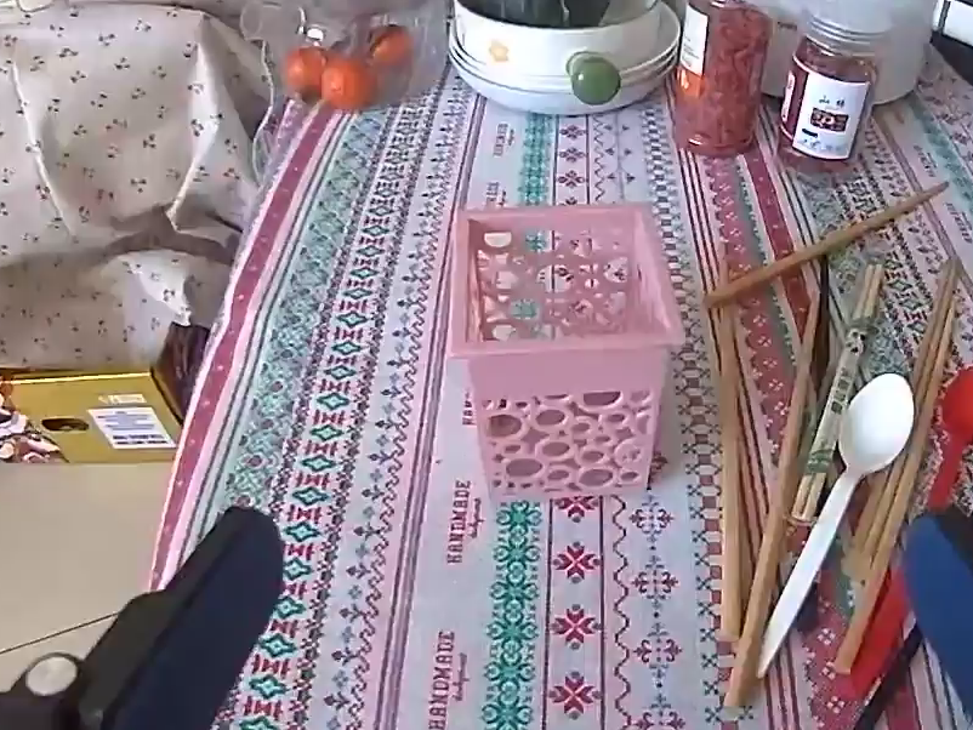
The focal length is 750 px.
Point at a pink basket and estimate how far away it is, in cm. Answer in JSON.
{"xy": [572, 398], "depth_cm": 26.3}
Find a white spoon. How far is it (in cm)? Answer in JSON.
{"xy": [875, 431], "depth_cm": 32.5}
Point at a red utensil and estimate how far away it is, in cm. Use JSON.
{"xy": [962, 414], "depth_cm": 33.8}
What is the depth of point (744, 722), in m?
0.24
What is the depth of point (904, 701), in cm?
24.1
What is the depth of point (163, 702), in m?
0.07
